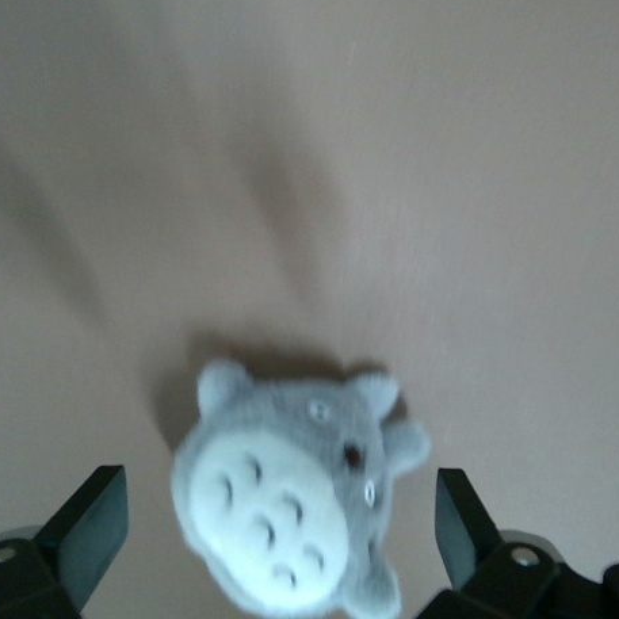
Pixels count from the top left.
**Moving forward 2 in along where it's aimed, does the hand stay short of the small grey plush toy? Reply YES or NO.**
NO

